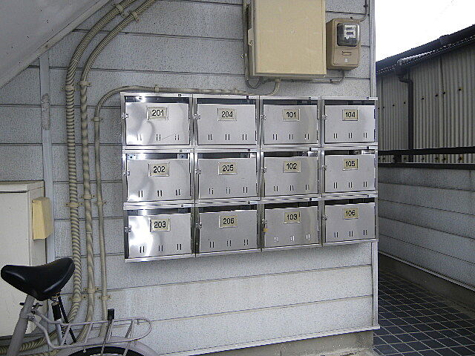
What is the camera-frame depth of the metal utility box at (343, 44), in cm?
208.2
